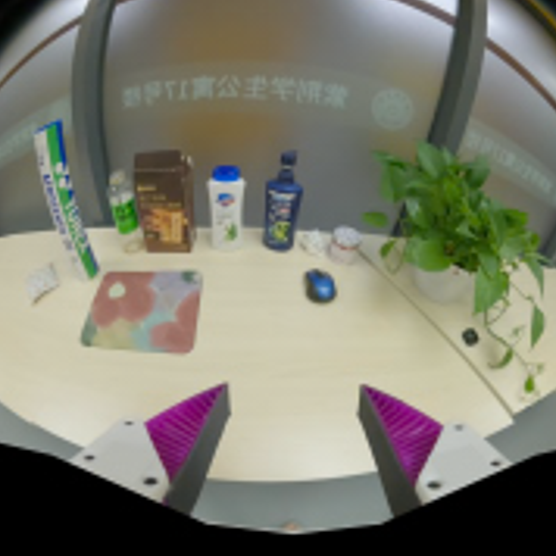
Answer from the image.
### Depth to the dark bottle at column 282, row 204, please. I need it in mm. No need to be exact. Write numbers in words.
five hundred seventy-three millimetres

### Distance from camera: which is greater, the mouse at column 320, row 285 or the pale desk at column 257, row 360?
the mouse

### What's the distance to the blue lid at column 226, row 173 from the camera position (mm)? No need to be exact. Write numbers in words.
five hundred twenty-nine millimetres

### Which of the brown box at column 163, row 195 or point column 282, row 457 is the shorter distance from the camera?
point column 282, row 457

### Which one's further back, point column 435, row 160 or point column 307, row 504?
point column 307, row 504

### What's the range from the camera to point column 332, row 204 (mm)? No need to be exact. Write numbers in words.
eight hundred millimetres

### Which is nearer to the camera, would you say: point column 357, row 479 or point column 192, row 92?
point column 192, row 92

